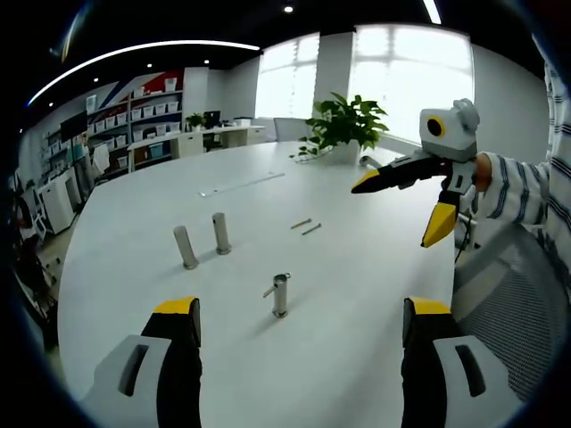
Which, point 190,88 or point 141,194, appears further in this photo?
point 190,88

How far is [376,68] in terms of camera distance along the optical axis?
1.813 meters

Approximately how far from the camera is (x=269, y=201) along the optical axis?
0.451 metres

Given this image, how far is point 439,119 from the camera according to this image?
0.151 m

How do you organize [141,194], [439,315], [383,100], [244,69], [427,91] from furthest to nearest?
[244,69] > [383,100] > [427,91] > [141,194] > [439,315]

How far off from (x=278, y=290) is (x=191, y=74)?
5.610 meters

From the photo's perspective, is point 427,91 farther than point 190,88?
No

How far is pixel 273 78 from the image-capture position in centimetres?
308.4

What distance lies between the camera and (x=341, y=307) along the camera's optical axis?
0.217 meters

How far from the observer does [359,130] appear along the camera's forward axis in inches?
30.38

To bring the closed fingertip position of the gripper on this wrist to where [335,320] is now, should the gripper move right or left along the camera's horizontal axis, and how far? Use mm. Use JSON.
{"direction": "right", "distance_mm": 40}

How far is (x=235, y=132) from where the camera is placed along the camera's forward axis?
3055 millimetres

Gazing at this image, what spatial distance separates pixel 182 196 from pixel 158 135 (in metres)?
4.627

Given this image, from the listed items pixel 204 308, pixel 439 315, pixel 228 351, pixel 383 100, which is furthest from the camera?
pixel 383 100

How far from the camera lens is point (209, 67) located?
11.456 feet

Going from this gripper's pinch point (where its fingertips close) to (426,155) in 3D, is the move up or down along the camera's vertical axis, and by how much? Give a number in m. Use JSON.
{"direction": "up", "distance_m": 0.143}

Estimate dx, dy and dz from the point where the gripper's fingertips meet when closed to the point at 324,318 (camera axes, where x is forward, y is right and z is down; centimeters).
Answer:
(8.6, 2.7, 6.1)

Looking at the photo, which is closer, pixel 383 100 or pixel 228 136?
pixel 383 100

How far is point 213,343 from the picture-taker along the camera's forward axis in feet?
0.510

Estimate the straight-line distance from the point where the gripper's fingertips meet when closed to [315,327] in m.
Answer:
0.101

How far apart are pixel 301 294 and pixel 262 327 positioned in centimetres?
6.8

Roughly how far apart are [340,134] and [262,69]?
3877 mm

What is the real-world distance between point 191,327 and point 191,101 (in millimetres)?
5404

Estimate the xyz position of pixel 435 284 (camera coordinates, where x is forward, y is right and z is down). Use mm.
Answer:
(245, 233, 113)

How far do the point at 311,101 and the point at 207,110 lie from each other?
316.8cm

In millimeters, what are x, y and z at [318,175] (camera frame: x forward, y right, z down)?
(667, 70, -155)

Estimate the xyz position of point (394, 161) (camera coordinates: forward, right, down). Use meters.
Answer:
(0.239, 0.139, -0.081)
